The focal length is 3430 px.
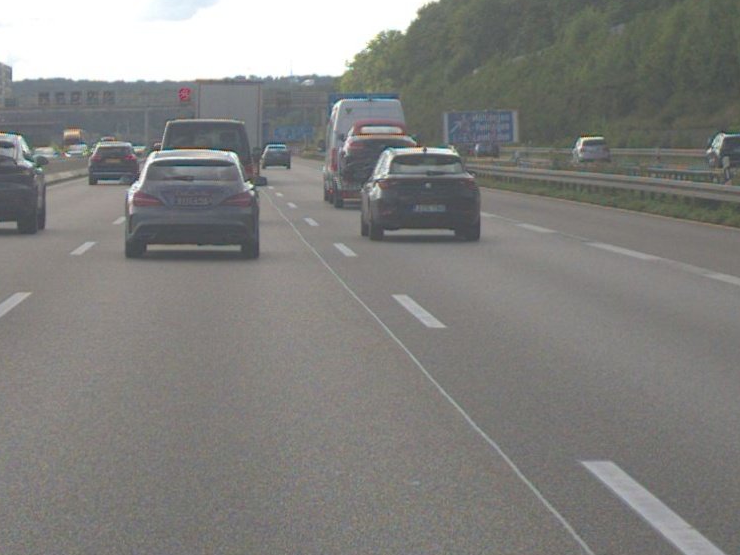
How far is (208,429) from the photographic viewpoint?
18.2 m

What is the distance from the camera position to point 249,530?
1354 cm

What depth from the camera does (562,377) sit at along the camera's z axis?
22.2 meters

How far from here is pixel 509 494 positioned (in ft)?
49.3

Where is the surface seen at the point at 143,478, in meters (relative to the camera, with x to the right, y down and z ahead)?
(-1.01, 0.89, 15.32)

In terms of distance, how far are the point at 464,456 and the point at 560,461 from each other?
634mm

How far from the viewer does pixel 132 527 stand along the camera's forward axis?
1351 centimetres

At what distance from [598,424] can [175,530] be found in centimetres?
545

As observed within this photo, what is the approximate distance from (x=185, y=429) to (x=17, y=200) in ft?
120

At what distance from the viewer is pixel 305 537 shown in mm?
13280

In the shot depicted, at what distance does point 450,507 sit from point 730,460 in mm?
2660

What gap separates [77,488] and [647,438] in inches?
154

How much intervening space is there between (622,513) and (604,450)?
114 inches

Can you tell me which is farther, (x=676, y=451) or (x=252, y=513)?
(x=676, y=451)

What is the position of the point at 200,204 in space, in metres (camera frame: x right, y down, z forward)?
(-2.13, -0.92, 43.00)

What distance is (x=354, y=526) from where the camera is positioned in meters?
13.8

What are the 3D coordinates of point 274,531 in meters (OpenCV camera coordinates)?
(-0.38, 1.00, 13.58)

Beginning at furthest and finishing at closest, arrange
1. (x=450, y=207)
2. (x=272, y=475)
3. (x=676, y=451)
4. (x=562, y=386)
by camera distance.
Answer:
(x=450, y=207), (x=562, y=386), (x=676, y=451), (x=272, y=475)

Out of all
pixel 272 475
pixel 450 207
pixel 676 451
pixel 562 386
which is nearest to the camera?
pixel 272 475

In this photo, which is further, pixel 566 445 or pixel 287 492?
pixel 566 445

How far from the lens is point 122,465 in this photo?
16.1 meters

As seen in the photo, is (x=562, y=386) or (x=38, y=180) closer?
(x=562, y=386)

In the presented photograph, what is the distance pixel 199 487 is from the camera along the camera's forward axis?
1520 centimetres
